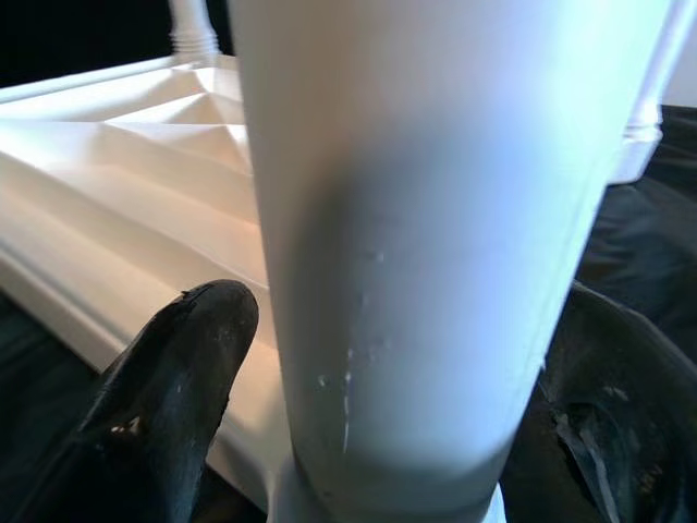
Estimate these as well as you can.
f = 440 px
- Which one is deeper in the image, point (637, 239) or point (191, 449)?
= point (637, 239)
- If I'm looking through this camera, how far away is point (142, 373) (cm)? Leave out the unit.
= 6.5
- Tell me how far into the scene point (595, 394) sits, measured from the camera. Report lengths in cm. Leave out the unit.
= 6.9
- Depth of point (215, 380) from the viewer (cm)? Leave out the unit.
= 7.7
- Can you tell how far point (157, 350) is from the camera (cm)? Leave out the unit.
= 6.8
